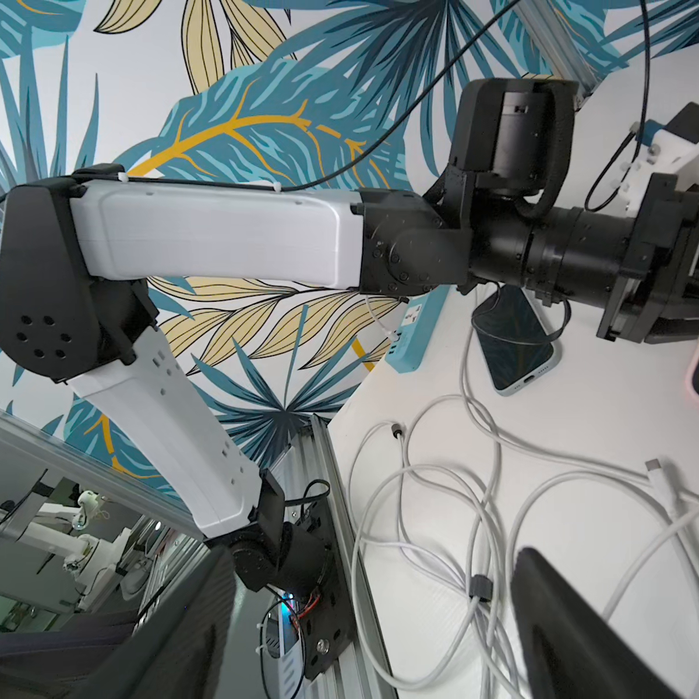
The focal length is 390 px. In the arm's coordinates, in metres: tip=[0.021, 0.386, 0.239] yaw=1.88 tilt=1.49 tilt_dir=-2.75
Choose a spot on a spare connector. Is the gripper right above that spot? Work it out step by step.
Spare connector: at (658, 469)
Spot straight below the gripper: below the picture
Gap right in the picture ≈ 0.053 m
Gap up in the picture ≈ 0.125 m
Picture right, in the arm's axes = (cos(yaw), sin(yaw)) = (cos(1.88), sin(1.88)) = (-0.304, 0.953)
Picture up, in the arm's axes = (-sin(yaw), cos(yaw)) = (-0.953, -0.304)
Move = gap right × picture right + gap up × picture up = 0.053 × (-0.304, 0.953) + 0.125 × (-0.953, -0.304) = (-0.135, 0.013) m
New position = tip + move = (0.021, 0.386) + (-0.135, 0.013) = (-0.114, 0.399) m
Distance to move = √((-0.135)² + 0.013²) = 0.136 m
Lined up (within 0.02 m)? 0.136 ≥ 0.02, so no
